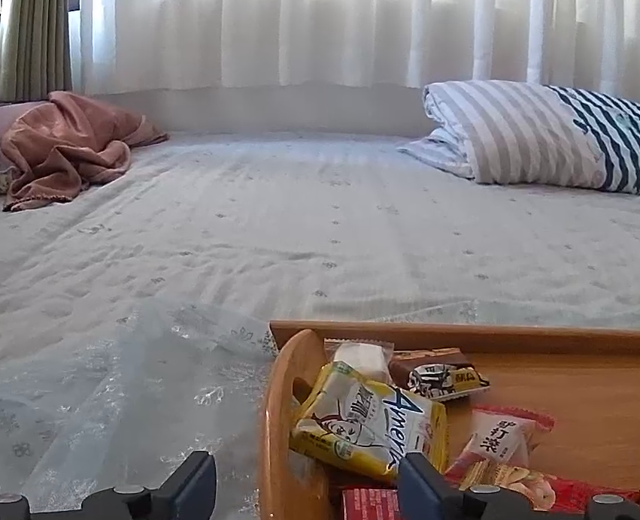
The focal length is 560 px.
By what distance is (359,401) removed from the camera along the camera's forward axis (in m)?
0.281

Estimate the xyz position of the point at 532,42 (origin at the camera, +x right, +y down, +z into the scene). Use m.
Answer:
(0.602, -0.637, 1.448)

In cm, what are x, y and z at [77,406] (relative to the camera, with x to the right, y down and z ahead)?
(-13.6, 7.9, 28.5)

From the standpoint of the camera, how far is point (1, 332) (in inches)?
15.86

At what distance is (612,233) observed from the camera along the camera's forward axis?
0.782m

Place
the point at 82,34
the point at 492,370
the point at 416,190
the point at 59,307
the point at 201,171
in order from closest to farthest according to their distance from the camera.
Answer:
the point at 492,370 < the point at 59,307 < the point at 416,190 < the point at 201,171 < the point at 82,34

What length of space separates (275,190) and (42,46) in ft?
3.006

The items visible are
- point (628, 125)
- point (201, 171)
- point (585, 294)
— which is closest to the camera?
point (585, 294)

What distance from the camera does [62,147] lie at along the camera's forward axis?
90.3 centimetres

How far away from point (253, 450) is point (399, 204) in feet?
2.039

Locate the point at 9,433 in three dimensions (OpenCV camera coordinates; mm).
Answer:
(-172, 91, 265)

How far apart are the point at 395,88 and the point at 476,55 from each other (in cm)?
25.3

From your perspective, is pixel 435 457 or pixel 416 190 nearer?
pixel 435 457

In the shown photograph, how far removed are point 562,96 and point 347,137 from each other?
1.904 ft

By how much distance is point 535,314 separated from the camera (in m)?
0.435

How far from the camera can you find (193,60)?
151.1 cm

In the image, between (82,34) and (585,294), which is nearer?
(585,294)

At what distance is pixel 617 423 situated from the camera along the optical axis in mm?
303

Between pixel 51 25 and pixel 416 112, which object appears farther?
pixel 416 112

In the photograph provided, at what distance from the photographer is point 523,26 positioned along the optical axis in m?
1.453

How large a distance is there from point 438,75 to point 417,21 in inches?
6.55

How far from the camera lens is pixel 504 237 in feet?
2.296

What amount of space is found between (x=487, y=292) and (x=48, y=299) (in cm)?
40.4
